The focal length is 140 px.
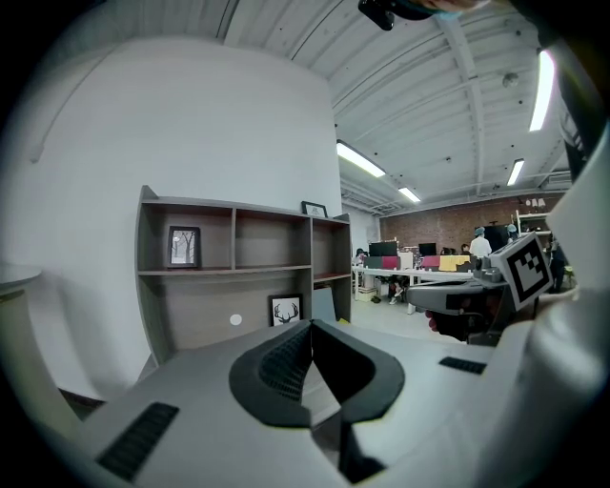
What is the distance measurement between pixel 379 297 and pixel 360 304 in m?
0.645

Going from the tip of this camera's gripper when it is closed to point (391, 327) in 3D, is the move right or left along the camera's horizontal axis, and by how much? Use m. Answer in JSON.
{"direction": "right", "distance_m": 1.185}

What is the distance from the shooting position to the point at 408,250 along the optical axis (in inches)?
86.84

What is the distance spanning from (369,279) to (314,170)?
9.316 feet

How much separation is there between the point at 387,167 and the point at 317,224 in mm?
2902

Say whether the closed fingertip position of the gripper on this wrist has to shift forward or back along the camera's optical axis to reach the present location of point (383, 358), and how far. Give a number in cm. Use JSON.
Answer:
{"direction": "back", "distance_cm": 5.8}

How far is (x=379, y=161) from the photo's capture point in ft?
7.941

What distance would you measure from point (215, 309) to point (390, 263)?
8.618ft

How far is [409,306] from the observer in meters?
2.004

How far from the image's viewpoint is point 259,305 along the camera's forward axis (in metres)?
0.595

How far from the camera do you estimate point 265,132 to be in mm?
634

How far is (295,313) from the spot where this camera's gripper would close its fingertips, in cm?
58.7

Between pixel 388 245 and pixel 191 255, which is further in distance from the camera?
pixel 388 245

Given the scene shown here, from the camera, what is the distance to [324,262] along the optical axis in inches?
31.27

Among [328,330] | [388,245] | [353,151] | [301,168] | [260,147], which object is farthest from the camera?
[388,245]

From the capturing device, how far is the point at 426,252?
11.745ft

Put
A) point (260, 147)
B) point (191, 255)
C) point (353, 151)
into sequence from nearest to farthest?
point (191, 255) < point (260, 147) < point (353, 151)

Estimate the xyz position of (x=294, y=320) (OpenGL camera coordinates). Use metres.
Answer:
(-0.052, -0.351, -0.631)

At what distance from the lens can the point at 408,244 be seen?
4198mm

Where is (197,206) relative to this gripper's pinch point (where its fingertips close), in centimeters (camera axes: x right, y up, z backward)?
(-35.1, 18.0, -27.6)

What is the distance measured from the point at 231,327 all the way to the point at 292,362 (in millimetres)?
601

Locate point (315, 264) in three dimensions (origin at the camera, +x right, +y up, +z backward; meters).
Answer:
(0.053, -0.098, -0.762)

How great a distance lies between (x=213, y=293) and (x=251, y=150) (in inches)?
26.15

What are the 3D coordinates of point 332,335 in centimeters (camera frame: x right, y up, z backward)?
(1.7, -5.7, -8.2)

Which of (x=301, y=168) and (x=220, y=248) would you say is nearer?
(x=220, y=248)

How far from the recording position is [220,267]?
488 mm

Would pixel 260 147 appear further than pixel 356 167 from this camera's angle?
No
